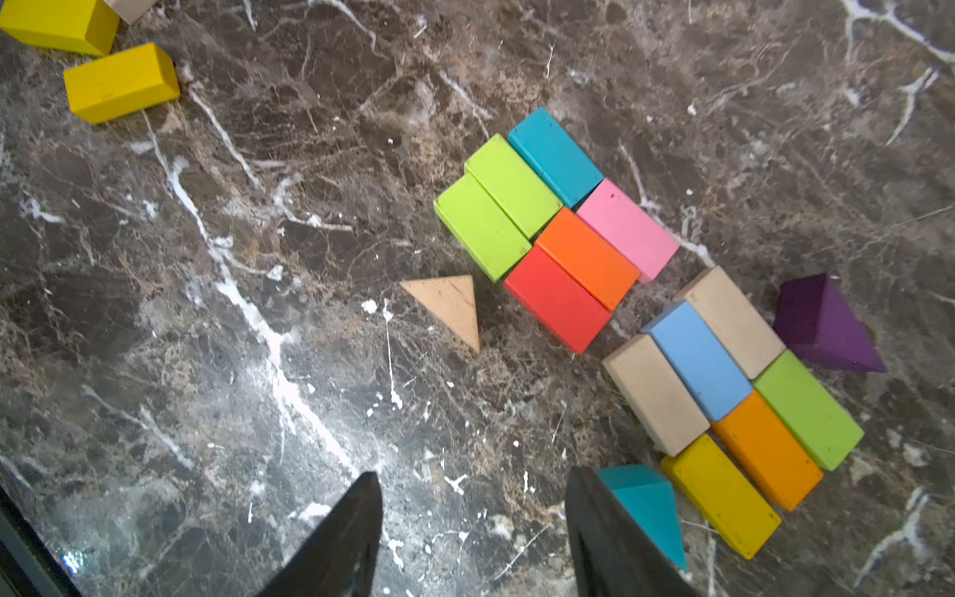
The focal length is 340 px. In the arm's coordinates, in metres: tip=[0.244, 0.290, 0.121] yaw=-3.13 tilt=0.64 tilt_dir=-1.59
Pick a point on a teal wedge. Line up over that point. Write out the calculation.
Teal wedge: pixel (645, 506)
Where the gripper would land: (472, 419)
Gap right in the image ≈ 0.089 m
Gap up in the image ≈ -0.034 m
Image right, in the arm's axes = (cos(yaw), sin(yaw)) = (cos(-3.13), sin(-3.13)) = (-1.000, -0.012)
Image up, in the arm's axes = (-sin(yaw), cos(yaw)) = (0.012, -1.000)
Move = gap right × image right + gap up × image up = 0.089 × (-1.000, -0.012) + (-0.034) × (0.012, -1.000) = (-0.089, 0.033) m
New position = tip + move = (0.244, 0.290) + (-0.089, 0.033) = (0.155, 0.323) m
Length of the move = √((-0.089)² + 0.033²) = 0.095 m
Lined up already (within 0.02 m)? 0.095 ≥ 0.02, so no
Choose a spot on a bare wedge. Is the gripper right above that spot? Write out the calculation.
Bare wedge: pixel (447, 307)
Where the gripper would land: (472, 419)
Gap right in the image ≈ -0.014 m
Gap up in the image ≈ 0.060 m
Image right, in the arm's axes = (cos(yaw), sin(yaw)) = (cos(-3.13), sin(-3.13)) = (-1.000, -0.012)
Image up, in the arm's axes = (-sin(yaw), cos(yaw)) = (0.012, -1.000)
Move = gap right × image right + gap up × image up = -0.014 × (-1.000, -0.012) + 0.060 × (0.012, -1.000) = (0.015, -0.060) m
New position = tip + move = (0.244, 0.290) + (0.015, -0.060) = (0.259, 0.230) m
Length of the move = √(0.015² + (-0.060)²) = 0.062 m
Lined up (within 0.02 m)? 0.062 ≥ 0.02, so no
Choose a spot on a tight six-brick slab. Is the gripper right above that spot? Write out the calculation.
Tight six-brick slab: pixel (587, 259)
Where the gripper would land: (472, 419)
Gap right in the image ≈ 0.068 m
Gap up in the image ≈ 0.090 m
Image right, in the arm's axes = (cos(yaw), sin(yaw)) = (cos(-3.13), sin(-3.13)) = (-1.000, -0.012)
Image up, in the arm's axes = (-sin(yaw), cos(yaw)) = (0.012, -1.000)
Move = gap right × image right + gap up × image up = 0.068 × (-1.000, -0.012) + 0.090 × (0.012, -1.000) = (-0.067, -0.091) m
New position = tip + move = (0.244, 0.290) + (-0.067, -0.091) = (0.177, 0.199) m
Length of the move = √((-0.067)² + (-0.091)²) = 0.113 m
Lined up (within 0.02 m)? 0.113 ≥ 0.02, so no
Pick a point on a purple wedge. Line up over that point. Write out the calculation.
Purple wedge: pixel (824, 326)
Where the gripper would land: (472, 419)
Gap right in the image ≈ 0.194 m
Gap up in the image ≈ 0.053 m
Image right, in the arm's axes = (cos(yaw), sin(yaw)) = (cos(-3.13), sin(-3.13)) = (-1.000, -0.012)
Image up, in the arm's axes = (-sin(yaw), cos(yaw)) = (0.012, -1.000)
Move = gap right × image right + gap up × image up = 0.194 × (-1.000, -0.012) + 0.053 × (0.012, -1.000) = (-0.193, -0.055) m
New position = tip + move = (0.244, 0.290) + (-0.193, -0.055) = (0.051, 0.235) m
Length of the move = √((-0.193)² + (-0.055)²) = 0.201 m
Lined up already (within 0.02 m)? 0.201 ≥ 0.02, so no
